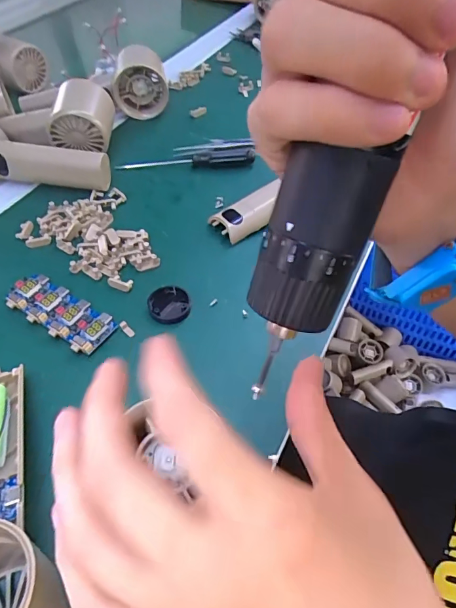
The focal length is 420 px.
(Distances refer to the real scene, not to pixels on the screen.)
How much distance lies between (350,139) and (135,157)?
36.5cm

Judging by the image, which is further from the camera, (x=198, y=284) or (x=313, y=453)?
(x=198, y=284)

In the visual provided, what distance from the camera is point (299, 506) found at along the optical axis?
11.7 cm

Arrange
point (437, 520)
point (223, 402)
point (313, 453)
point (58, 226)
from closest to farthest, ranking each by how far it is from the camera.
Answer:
point (313, 453)
point (223, 402)
point (437, 520)
point (58, 226)

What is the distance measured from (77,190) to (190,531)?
335 mm

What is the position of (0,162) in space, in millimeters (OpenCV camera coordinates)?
(-201, -125, 368)

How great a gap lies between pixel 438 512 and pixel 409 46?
0.322m

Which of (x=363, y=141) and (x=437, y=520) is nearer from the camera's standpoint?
(x=363, y=141)

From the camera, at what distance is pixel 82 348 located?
275 millimetres

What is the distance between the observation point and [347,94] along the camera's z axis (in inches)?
4.37

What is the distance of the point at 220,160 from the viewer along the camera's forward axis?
407 mm

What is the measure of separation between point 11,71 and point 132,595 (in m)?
0.559

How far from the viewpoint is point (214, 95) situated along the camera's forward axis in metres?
0.495

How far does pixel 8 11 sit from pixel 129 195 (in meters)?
1.021

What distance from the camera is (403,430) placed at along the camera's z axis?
1.255 feet

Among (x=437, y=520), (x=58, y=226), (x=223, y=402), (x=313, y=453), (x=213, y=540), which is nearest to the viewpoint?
(x=213, y=540)

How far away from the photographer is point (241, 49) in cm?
57.2

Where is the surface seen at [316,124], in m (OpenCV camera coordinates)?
(0.025, -0.050, 0.117)

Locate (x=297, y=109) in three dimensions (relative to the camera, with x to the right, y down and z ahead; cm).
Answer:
(2.0, -5.5, 11.8)

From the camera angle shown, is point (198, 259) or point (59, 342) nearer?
point (59, 342)

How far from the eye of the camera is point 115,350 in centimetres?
28.0

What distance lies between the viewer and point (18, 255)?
333 mm

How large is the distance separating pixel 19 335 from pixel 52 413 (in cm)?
6.6
